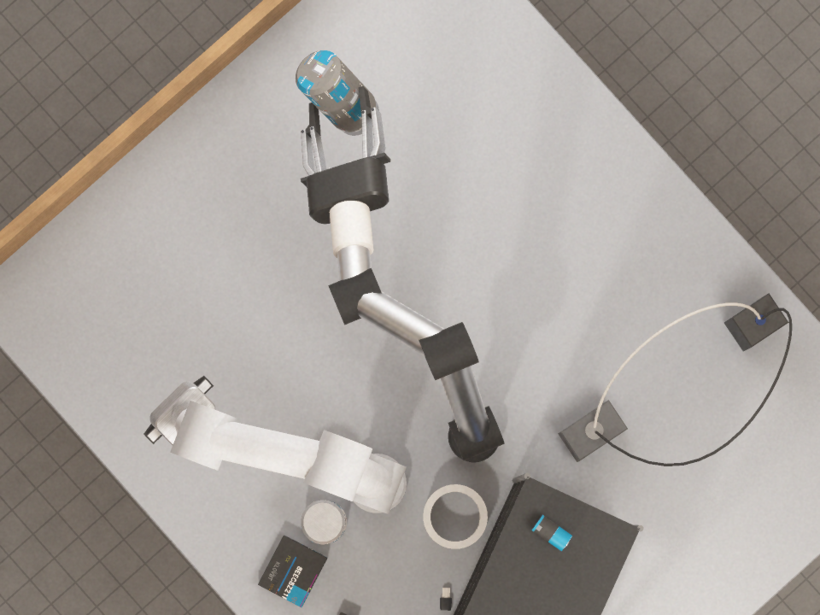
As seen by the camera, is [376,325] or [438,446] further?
[438,446]

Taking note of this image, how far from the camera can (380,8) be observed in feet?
14.384

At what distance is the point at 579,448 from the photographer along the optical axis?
4.263m

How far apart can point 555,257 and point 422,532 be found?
0.471 meters

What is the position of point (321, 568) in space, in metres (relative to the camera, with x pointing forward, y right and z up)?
(4.293, -0.135, -0.398)

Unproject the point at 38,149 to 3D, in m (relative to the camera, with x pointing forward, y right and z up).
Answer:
(5.123, -0.676, 0.287)

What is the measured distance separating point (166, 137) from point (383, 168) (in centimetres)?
47.2

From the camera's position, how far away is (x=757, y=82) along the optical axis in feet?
16.827

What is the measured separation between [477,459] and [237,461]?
63.0 cm

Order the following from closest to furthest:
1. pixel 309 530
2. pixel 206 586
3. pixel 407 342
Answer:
pixel 407 342
pixel 309 530
pixel 206 586

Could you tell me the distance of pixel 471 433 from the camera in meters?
4.099

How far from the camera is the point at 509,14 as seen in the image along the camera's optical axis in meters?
4.383

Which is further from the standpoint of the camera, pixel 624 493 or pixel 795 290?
pixel 795 290

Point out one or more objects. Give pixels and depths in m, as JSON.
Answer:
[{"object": "box", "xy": [292, 571], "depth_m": 4.292}, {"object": "can", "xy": [324, 522], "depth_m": 4.204}]

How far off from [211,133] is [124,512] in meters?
0.972

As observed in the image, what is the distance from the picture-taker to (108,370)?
4344 mm

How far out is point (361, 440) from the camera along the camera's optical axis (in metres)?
4.335

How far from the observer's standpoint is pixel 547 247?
14.292 feet
